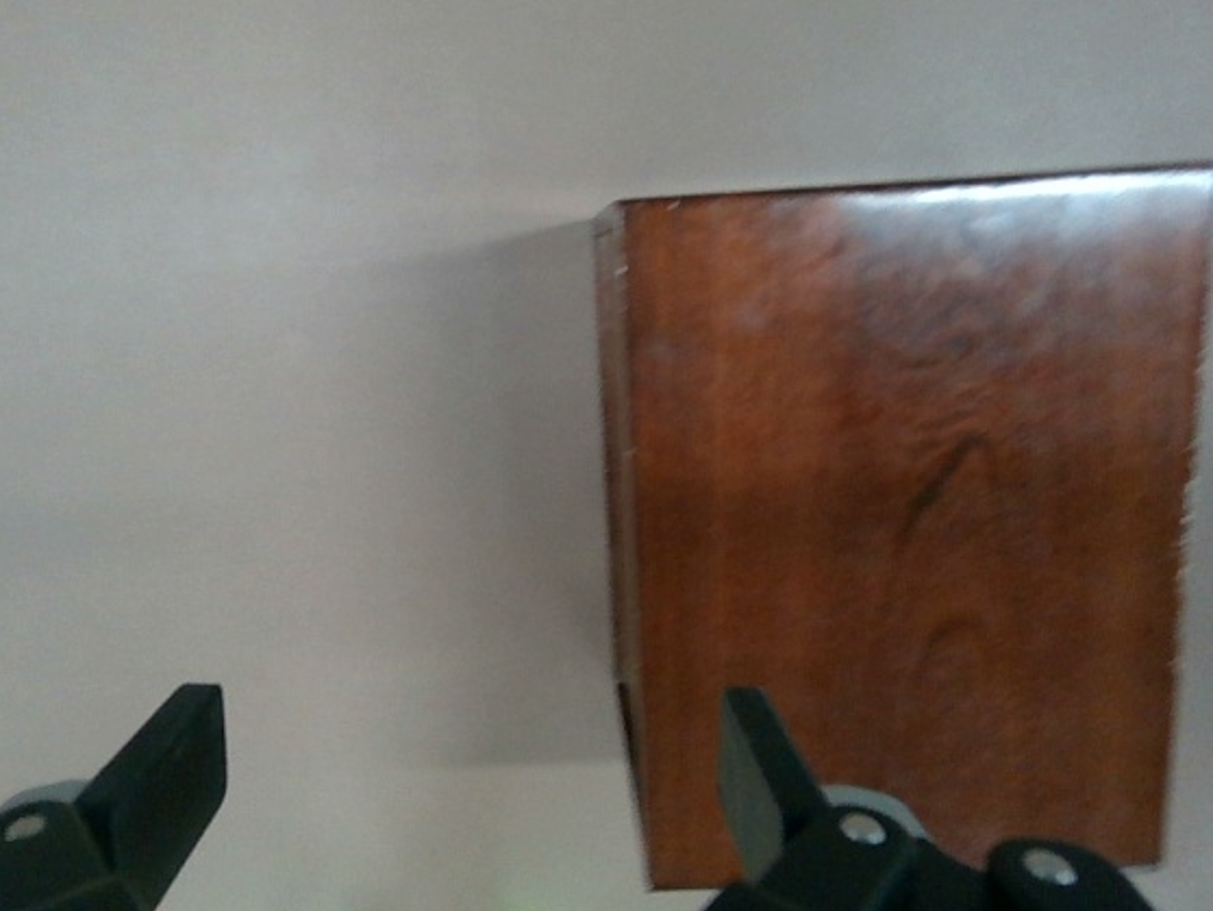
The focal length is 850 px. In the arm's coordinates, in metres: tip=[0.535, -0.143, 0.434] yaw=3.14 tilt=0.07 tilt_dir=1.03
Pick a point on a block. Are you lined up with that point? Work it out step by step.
Block: pixel (901, 403)
Going straight down, the gripper lands at: (531, 408)
Offset right in the picture ≈ 0.173 m
Offset up in the picture ≈ 0.030 m
Picture right, in the arm's axes = (cos(yaw), sin(yaw)) = (cos(3.14), sin(3.14)) = (-1.000, 0.002)
Picture up, in the arm's axes = (-sin(yaw), cos(yaw)) = (-0.002, -1.000)
Move = offset right × picture right + offset up × picture up = 0.173 × (-1.000, 0.002) + 0.030 × (-0.002, -1.000) = (-0.173, -0.030) m
Goal = tip + move = (0.535, -0.143) + (-0.173, -0.030) = (0.362, -0.173) m
Distance to move = √((-0.173)² + (-0.030)²) = 0.176 m
Lined up (within 0.02 m)? 0.176 ≥ 0.02, so no
